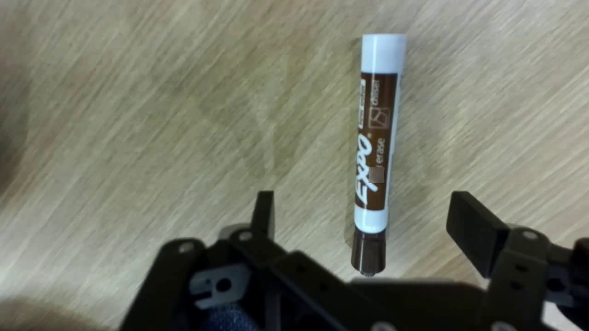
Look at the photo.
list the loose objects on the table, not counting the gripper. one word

marker

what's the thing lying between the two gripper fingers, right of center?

an Expo dry erase marker

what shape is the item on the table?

long thin cylinder

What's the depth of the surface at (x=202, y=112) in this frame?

16.3cm

